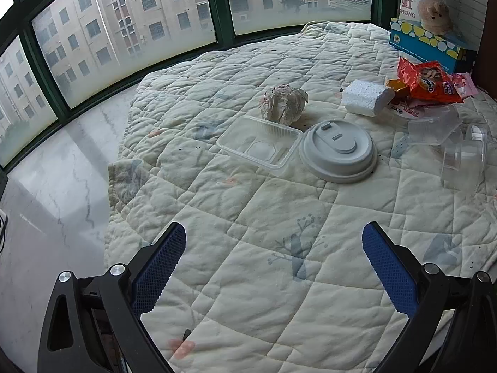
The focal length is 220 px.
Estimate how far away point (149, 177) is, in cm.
24.9
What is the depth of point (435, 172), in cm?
20.7
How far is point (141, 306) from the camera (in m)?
0.06
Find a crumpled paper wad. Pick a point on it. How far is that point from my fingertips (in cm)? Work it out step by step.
Where the fingertips would meet: at (271, 219), depth ~ 13.1 cm
Crumpled paper wad: at (283, 101), depth ~ 25.6 cm
Ahead = object depth - fingertip depth = 25.6 - 13.1 = 12.5 cm
Right of the fingertips ~ 1.4 cm
Down from the fingertips ~ -10.9 cm
Total distance = sqrt(ahead**2 + right**2 + down**2) = sqrt(12.5**2 + 1.4**2 + (-10.9)**2) = 16.6 cm
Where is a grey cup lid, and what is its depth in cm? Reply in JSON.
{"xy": [338, 151], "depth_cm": 22.4}
